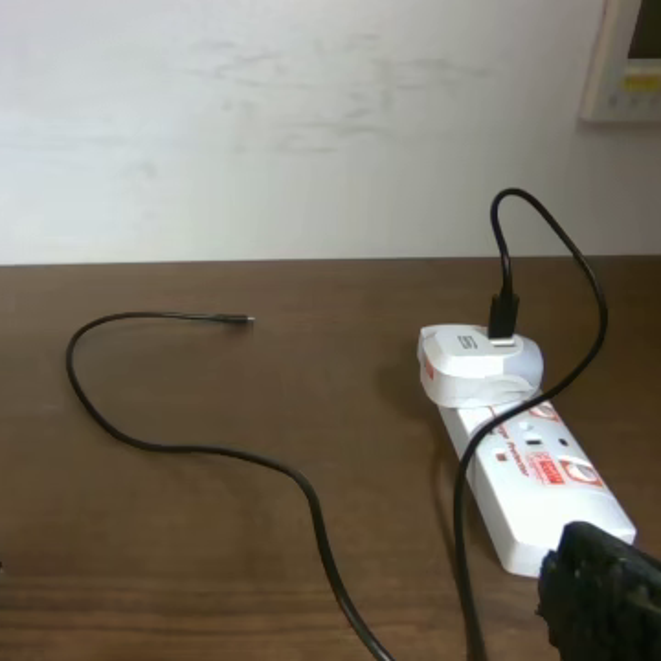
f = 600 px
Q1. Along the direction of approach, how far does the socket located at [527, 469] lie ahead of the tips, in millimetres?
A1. about 185 millimetres

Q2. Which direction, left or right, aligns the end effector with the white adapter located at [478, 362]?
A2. right

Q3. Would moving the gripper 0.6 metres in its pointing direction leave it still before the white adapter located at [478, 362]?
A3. no

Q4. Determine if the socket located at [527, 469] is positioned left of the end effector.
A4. no

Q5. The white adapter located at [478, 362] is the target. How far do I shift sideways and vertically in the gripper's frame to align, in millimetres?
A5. 121 millimetres to the right; 96 millimetres down

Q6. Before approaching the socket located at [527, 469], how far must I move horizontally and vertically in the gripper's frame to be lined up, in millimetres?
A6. 134 millimetres to the right; 127 millimetres down

